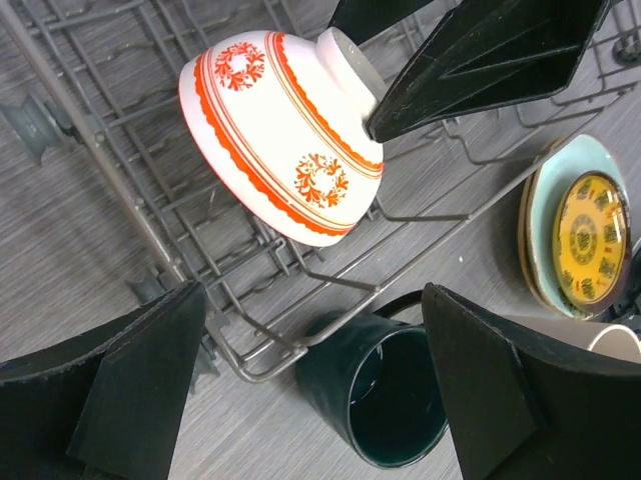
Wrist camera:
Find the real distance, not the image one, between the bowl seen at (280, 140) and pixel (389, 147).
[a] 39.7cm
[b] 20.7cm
b

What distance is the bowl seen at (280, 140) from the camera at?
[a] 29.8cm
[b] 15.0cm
b

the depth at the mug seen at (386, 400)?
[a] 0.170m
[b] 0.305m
b

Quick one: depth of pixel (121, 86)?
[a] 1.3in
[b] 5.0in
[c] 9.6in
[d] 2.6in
c

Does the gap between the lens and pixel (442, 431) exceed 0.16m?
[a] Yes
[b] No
a

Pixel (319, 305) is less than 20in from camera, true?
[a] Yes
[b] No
a

